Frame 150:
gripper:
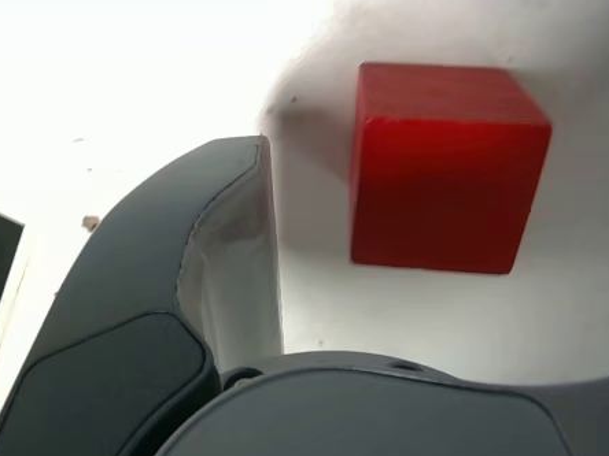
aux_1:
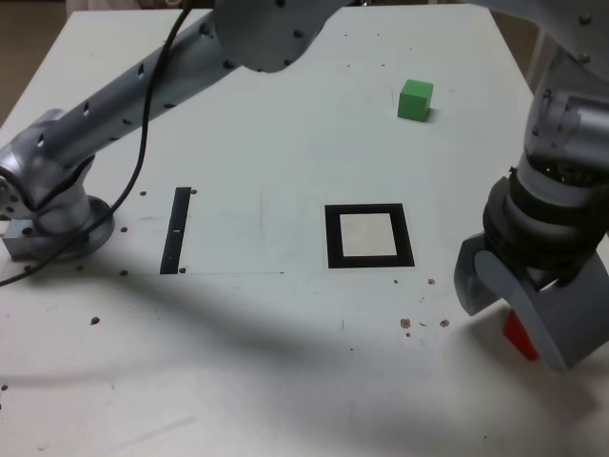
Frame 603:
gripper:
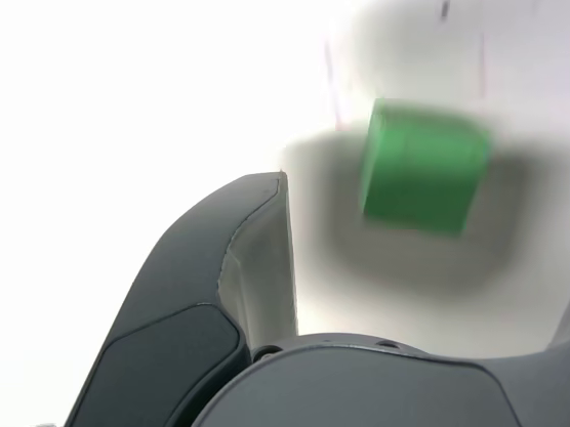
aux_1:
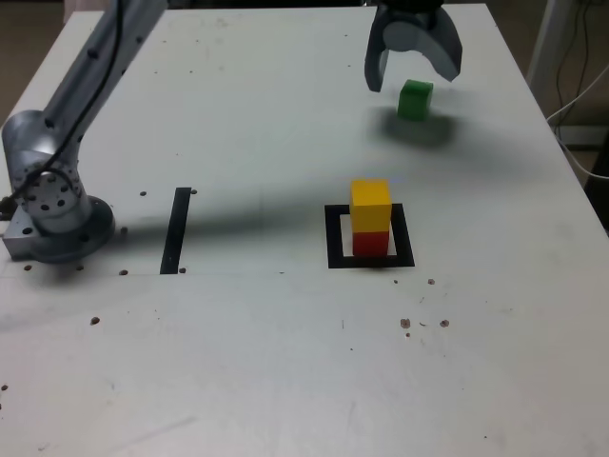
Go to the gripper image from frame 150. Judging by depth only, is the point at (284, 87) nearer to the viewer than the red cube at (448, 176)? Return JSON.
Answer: {"answer": false}
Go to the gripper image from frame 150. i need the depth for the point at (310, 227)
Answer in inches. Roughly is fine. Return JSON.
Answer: {"answer_in": 7}
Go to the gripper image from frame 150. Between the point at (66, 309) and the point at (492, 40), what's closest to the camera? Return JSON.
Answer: {"answer": "point at (66, 309)"}
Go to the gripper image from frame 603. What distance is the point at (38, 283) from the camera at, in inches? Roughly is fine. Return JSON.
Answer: {"answer_in": 10}
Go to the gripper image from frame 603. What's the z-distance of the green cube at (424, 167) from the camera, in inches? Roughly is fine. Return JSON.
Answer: {"answer_in": 6}
